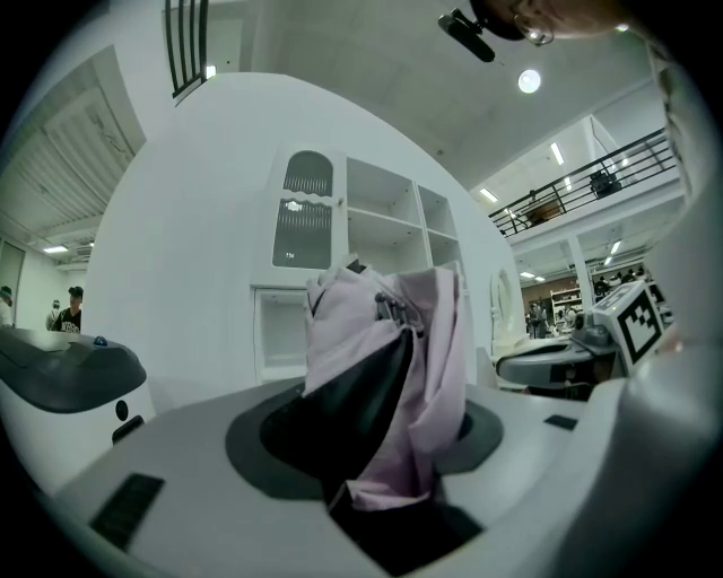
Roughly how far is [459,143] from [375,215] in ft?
16.55

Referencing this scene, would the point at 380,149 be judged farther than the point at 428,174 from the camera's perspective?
No

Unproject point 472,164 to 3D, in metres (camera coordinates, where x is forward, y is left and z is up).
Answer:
(3.278, -2.789, 3.234)

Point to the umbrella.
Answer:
(420, 371)

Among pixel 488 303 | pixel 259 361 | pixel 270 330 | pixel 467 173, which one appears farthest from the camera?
pixel 467 173

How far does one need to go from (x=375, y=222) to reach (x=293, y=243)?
37.1 cm

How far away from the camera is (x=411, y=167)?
122.9 centimetres

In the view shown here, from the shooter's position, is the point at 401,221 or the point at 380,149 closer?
the point at 401,221

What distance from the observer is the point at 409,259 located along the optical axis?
0.83 m

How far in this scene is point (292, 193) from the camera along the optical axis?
51.4 cm

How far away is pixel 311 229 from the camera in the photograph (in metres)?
0.52

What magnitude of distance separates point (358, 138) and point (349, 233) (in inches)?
38.24

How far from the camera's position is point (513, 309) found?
4.682 feet

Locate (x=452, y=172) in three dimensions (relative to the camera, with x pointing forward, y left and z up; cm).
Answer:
(375.6, -243.4, 324.7)

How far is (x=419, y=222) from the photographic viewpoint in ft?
2.53

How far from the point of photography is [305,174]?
548 mm

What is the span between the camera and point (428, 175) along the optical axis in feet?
4.29

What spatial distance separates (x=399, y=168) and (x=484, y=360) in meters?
1.61
